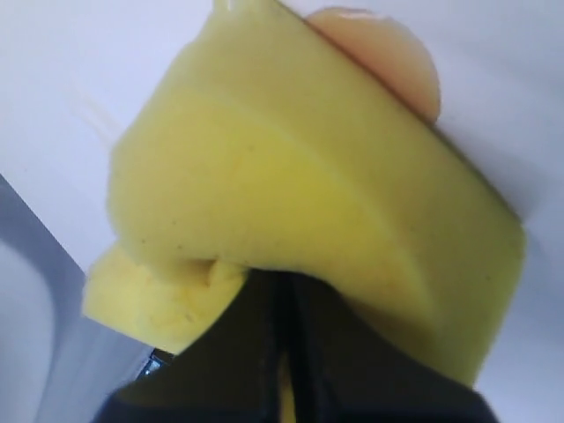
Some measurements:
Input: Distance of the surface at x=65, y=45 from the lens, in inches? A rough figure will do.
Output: 8
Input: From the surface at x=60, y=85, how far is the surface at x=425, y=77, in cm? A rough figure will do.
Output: 22
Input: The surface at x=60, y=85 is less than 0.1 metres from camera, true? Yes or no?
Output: No
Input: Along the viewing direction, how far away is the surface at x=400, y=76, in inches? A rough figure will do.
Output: 5
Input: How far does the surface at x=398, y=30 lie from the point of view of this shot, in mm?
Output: 109
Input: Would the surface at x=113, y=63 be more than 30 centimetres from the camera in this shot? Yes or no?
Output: No
